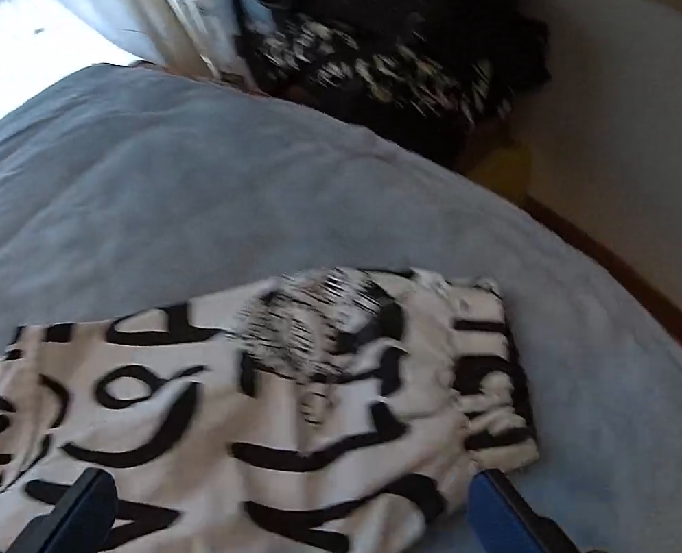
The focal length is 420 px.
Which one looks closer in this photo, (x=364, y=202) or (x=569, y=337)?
(x=569, y=337)

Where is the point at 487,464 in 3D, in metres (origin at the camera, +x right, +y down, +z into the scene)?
(0.068, 0.081, 0.166)

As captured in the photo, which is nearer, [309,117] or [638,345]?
[638,345]

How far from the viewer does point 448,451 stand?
0.556ft

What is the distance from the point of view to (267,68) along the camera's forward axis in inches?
32.26

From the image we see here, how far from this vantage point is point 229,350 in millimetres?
230

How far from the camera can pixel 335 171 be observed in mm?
344

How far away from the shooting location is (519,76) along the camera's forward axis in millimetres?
642

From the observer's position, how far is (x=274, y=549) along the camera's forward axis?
0.157 m

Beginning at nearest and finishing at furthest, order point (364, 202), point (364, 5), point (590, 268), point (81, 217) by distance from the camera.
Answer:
point (590, 268) < point (364, 202) < point (81, 217) < point (364, 5)

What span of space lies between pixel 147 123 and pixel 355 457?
510 mm

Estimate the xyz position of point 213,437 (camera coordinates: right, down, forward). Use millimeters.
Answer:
(-65, 81, 195)

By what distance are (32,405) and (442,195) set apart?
35.1cm

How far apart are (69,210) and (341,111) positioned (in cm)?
43.2

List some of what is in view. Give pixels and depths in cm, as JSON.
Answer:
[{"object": "sleeve", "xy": [291, 426], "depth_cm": 20.1}]

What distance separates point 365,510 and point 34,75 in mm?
1311

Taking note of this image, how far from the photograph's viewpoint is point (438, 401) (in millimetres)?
186

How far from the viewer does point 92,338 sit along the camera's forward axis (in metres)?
0.278
